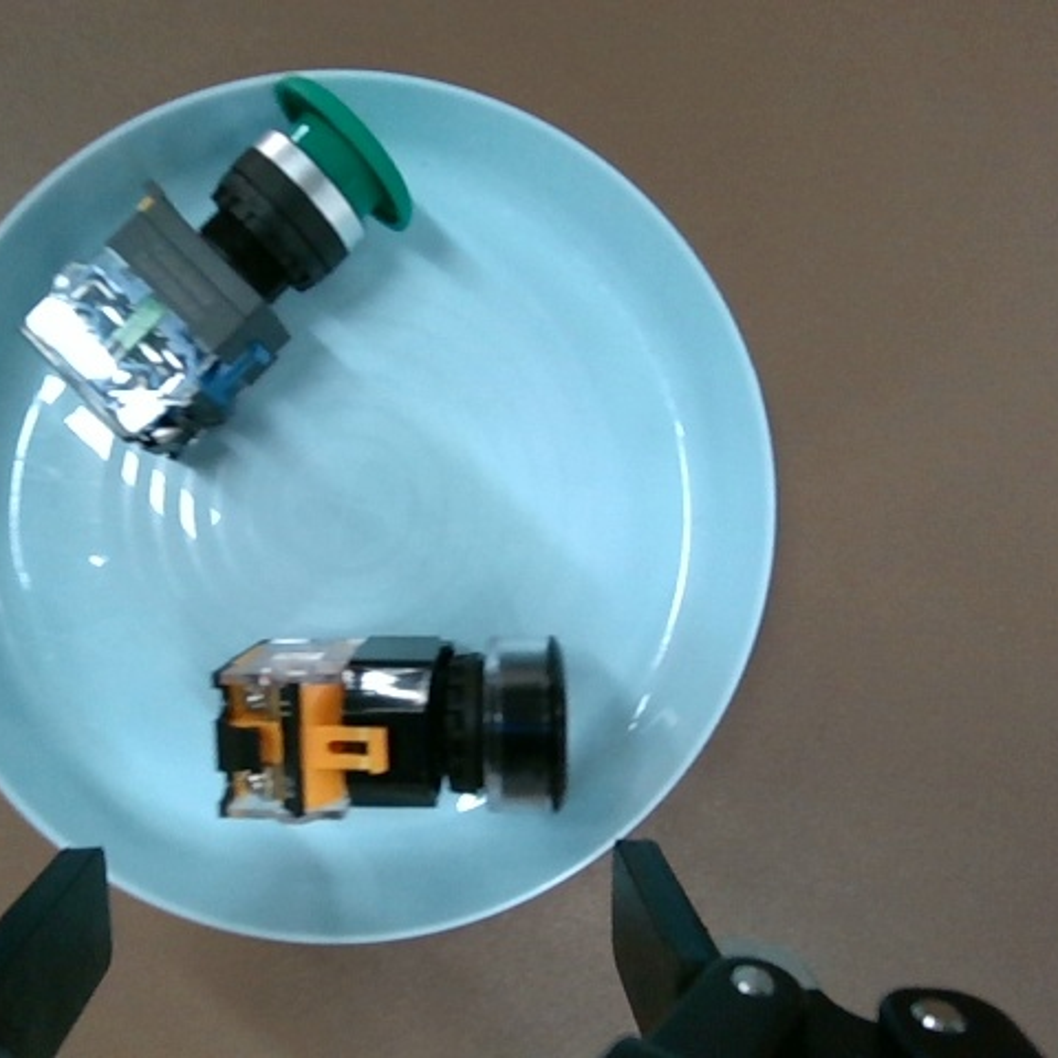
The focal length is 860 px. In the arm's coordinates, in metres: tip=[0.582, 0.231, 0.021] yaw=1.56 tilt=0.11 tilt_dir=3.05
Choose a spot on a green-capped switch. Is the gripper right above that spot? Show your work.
Green-capped switch: pixel (203, 274)
Where the gripper would land: (372, 818)
Error right in the image ≈ -0.031 m
Error up in the image ≈ 0.116 m
Image right, in the arm's axes = (cos(yaw), sin(yaw)) = (cos(1.56), sin(1.56)) = (0.011, 1.000)
Image up, in the arm's axes = (-sin(yaw), cos(yaw)) = (-1.000, 0.011)
Move = error right · image right + error up · image up = -0.031 · (0.011, 1.000) + 0.116 · (-1.000, 0.011) = (-0.116, -0.030) m
New position = tip + move = (0.582, 0.231) + (-0.116, -0.030) = (0.466, 0.201) m
Distance to move = √((-0.116)² + (-0.030)²) = 0.120 m
Lined up (within 0.02 m)? 0.120 ≥ 0.02, so no
